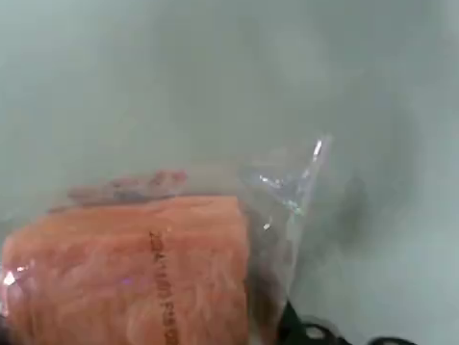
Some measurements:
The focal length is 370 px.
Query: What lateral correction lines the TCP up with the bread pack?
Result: That's 3mm left.
